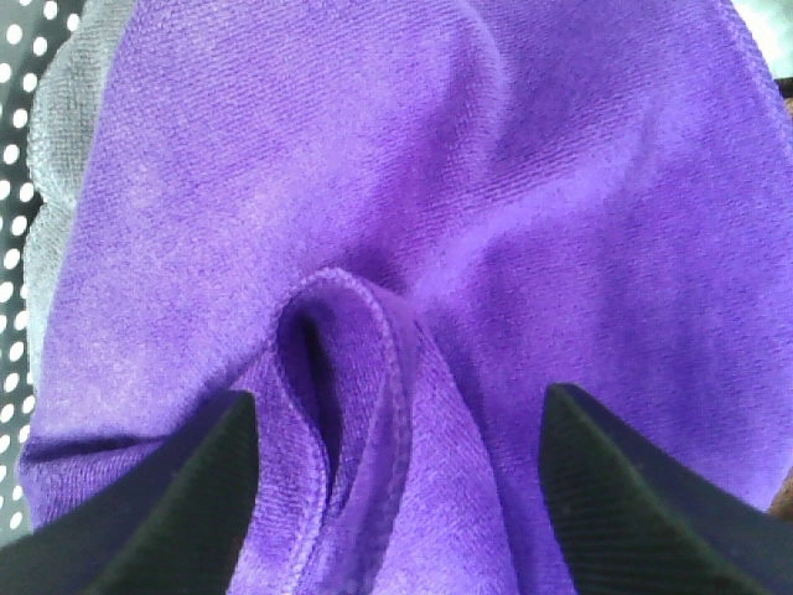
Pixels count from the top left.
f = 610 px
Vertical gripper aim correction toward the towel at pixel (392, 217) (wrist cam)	Up.
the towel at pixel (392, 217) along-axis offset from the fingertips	5 centimeters.
